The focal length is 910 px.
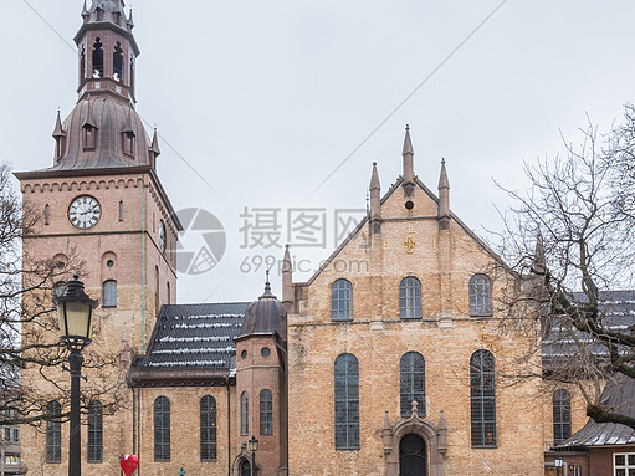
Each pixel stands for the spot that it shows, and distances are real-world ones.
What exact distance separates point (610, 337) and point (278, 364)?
27.4m

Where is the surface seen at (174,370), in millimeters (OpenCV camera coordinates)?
(-8012, 7455, 50746)

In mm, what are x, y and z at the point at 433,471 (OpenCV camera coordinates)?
(5253, 10665, 41988)

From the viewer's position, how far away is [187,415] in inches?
1980

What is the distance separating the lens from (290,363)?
143ft

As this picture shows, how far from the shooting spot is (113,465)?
49.5m

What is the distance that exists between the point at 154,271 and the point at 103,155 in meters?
7.60

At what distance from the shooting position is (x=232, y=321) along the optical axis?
5602 cm

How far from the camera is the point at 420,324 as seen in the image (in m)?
43.4

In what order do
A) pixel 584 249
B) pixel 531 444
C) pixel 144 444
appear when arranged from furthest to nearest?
pixel 144 444 > pixel 531 444 > pixel 584 249

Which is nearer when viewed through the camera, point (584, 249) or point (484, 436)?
point (584, 249)

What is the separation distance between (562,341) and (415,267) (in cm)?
2022

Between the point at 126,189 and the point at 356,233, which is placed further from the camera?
the point at 126,189

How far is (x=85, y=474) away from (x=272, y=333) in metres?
13.3

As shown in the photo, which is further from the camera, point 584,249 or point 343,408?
point 343,408

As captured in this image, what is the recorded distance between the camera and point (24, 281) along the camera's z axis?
3907 centimetres

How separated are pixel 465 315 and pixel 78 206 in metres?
24.0

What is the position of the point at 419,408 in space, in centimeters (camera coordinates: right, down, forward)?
(474, 795, 4294)

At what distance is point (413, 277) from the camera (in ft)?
144

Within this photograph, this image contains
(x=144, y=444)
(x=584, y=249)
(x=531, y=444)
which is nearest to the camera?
(x=584, y=249)

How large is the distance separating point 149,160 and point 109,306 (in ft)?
30.7

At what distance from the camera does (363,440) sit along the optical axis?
4275cm

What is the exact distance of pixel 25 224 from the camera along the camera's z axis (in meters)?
33.8
